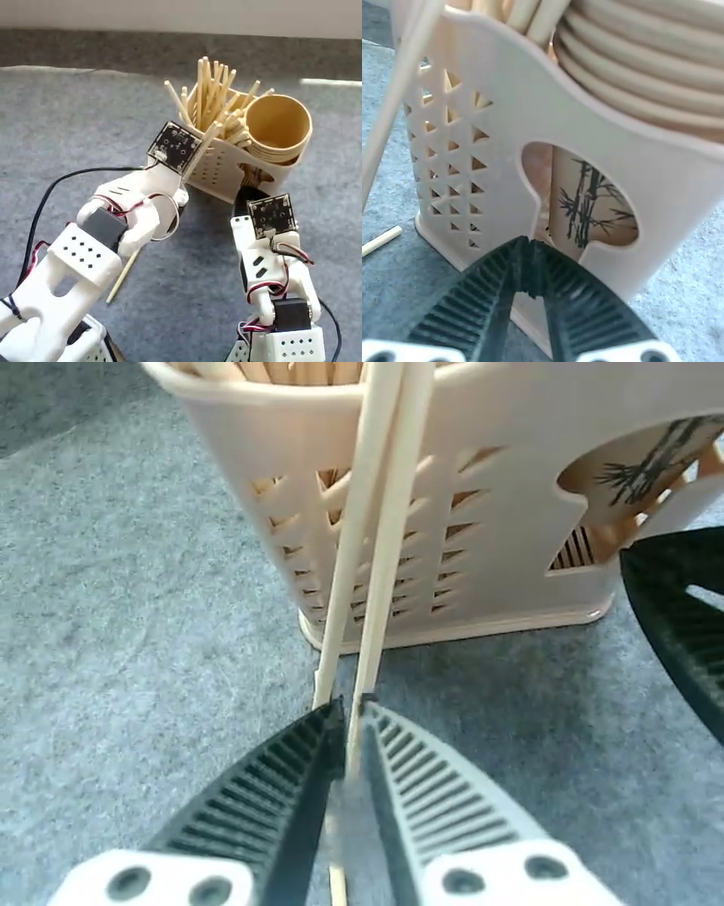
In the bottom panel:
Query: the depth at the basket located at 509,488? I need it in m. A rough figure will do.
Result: 0.12 m
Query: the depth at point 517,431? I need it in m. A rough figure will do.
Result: 0.10 m
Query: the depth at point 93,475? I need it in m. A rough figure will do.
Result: 0.28 m
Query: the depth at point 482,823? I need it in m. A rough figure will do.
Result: 0.09 m
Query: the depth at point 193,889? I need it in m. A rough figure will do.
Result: 0.07 m
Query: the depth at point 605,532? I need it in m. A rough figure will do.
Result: 0.17 m
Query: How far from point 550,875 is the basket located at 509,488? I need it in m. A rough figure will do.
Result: 0.08 m
